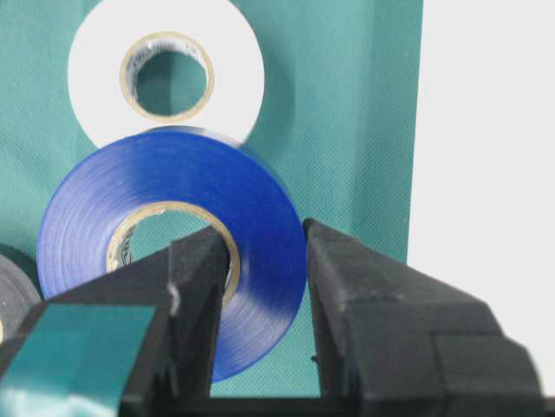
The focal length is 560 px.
**What's the camera's distance to point <551, 364>?
A) 71.5 cm B) 23.4 cm C) 40.9 cm**
B)

**what is distance of point <132, 129> to the camera
A) 35.0 cm B) 56.0 cm C) 89.4 cm D) 21.9 cm**
D)

**Point <545, 287> vs point <324, 354>: is the first one nearer the camera?
A) No B) Yes**
A)

**Which is at less depth: point <551, 111> or point <245, 218>?
A) point <245, 218> B) point <551, 111>**
A)

